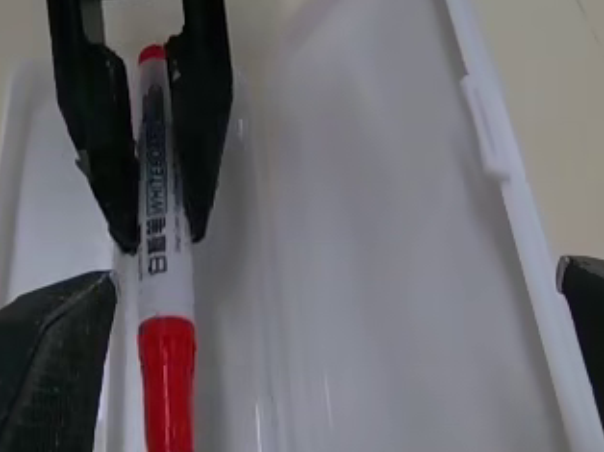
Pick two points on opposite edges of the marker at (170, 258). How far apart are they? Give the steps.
Real span ≈ 1.3 cm
Endpoints: (139, 258), (191, 258)
Span in pixels = 191 − 139 = 52 px
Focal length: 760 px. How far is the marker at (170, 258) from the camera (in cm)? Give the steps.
Distance from the camera = focal length × real span ÷ span in pixels = 760 × 1.3 ÷ 52 = 19.0 cm
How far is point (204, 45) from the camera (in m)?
0.18
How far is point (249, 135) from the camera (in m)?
0.27
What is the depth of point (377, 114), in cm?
21.1
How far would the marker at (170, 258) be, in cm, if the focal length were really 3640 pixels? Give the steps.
Distance from the camera = focal length × real span ÷ span in pixels = 3640 × 1.3 ÷ 52 = 91.0 cm
